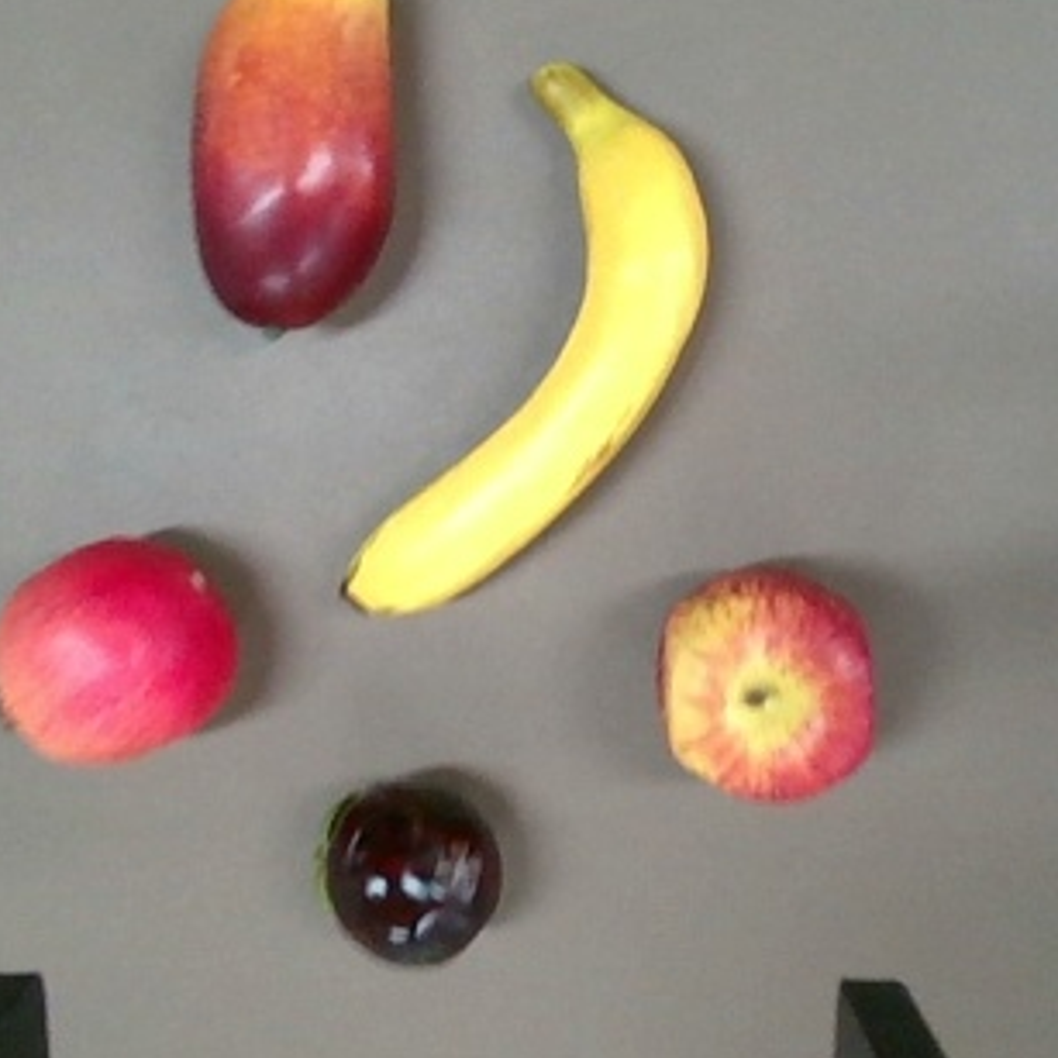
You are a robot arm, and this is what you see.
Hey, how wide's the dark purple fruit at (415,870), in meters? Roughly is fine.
0.06 meters
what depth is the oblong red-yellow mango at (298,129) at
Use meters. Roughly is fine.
0.40 meters
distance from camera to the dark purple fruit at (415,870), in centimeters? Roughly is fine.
44 centimeters
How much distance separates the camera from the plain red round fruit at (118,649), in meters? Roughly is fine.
0.43 meters
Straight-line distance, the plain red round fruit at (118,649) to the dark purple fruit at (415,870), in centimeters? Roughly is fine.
12 centimeters
